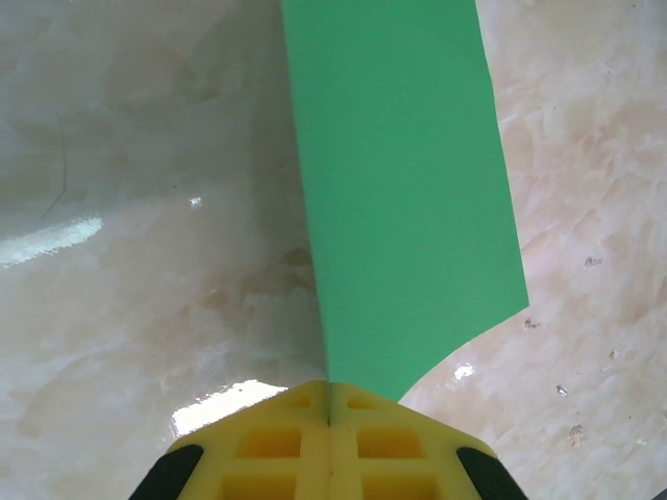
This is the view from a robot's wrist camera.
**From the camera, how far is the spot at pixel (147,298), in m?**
0.150 metres or so.

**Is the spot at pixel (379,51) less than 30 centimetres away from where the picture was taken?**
Yep

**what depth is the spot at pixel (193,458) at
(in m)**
About 0.060 metres from the camera.

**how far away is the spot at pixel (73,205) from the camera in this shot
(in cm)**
About 13.5 centimetres.

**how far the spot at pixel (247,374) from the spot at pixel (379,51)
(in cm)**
They're about 14.4 centimetres apart.

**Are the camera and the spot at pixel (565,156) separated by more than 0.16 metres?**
Yep

